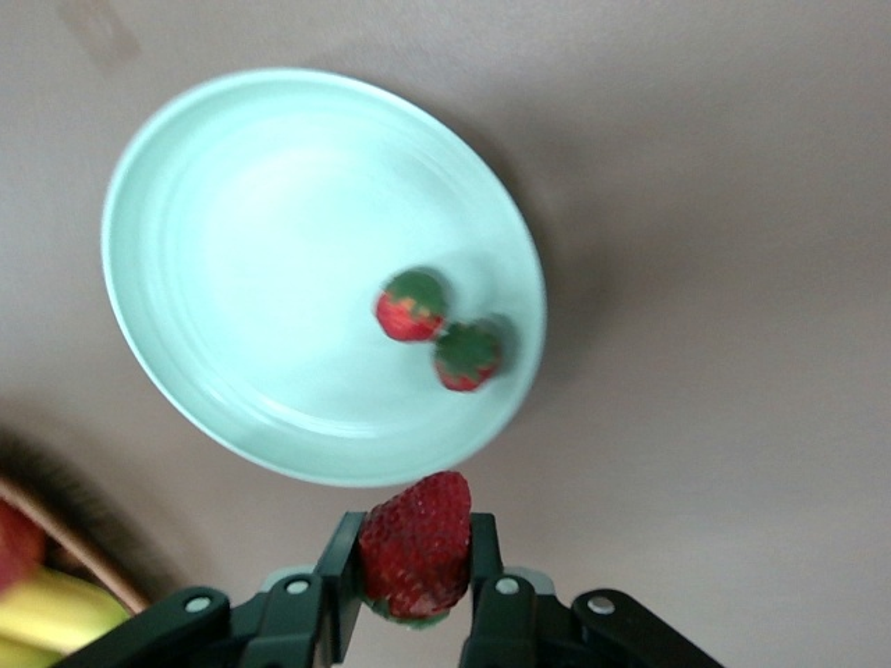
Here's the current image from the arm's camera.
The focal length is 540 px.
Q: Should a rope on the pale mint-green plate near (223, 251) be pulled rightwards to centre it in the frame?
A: Yes
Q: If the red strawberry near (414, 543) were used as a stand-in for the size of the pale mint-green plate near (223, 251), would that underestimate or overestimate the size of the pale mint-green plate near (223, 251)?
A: Underestimate
